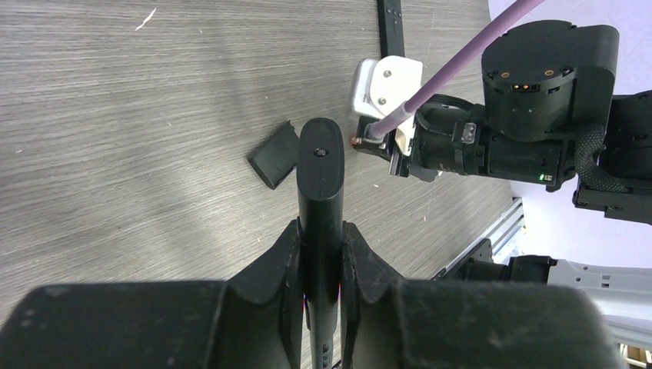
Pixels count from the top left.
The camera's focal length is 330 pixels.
Need depth of pixel [220, 174] from the camera. Measure in centimeters. 28.9 centimeters
Need depth of pixel [463, 260] from the camera. Measure in centimeters. 57.4 centimeters
Need depth of pixel [288, 349] from the camera. Measure in centimeters. 7.6 centimeters
Need depth of pixel [617, 325] from the camera. Measure in centimeters. 62.2 centimeters
